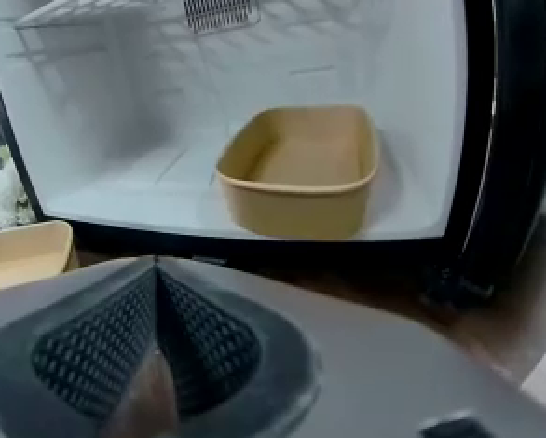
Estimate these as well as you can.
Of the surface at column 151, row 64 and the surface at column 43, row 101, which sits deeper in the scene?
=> the surface at column 151, row 64
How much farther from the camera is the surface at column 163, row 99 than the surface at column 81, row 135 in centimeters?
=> approximately 8.4 centimetres
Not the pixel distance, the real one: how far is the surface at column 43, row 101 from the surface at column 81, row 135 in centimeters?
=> approximately 7.1 centimetres
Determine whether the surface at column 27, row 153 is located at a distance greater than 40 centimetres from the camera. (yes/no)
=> no
